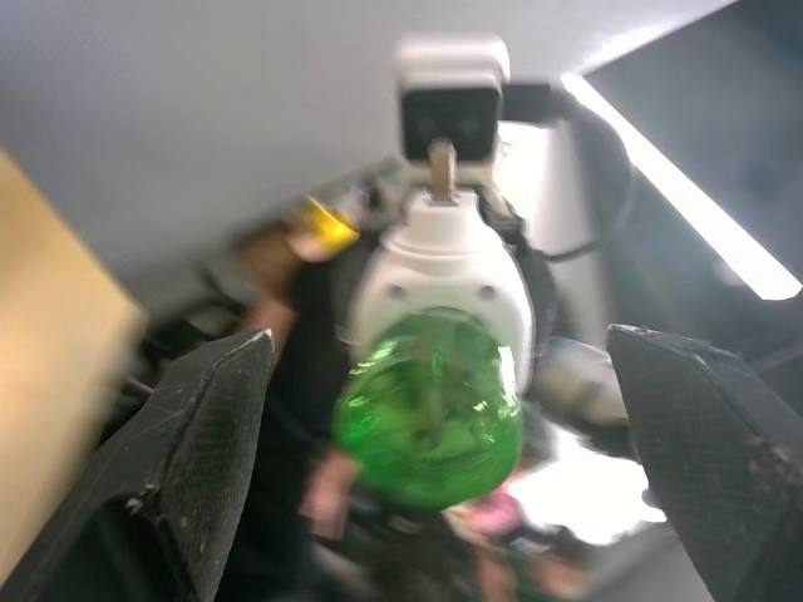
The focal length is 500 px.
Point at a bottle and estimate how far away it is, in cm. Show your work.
Position in the image: (428, 413)
Endpoints: (372, 488), (498, 345)
Apparent span = sqrt((498 - 372)**2 + (488 - 345)**2) = 191 px
Real span ~ 4.7 cm
Depth = focal length * real span / apparent span = 500 * 4.7 / 191 = 12.3 cm
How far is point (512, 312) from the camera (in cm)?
14.1
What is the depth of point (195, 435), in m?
0.07
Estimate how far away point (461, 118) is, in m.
0.20
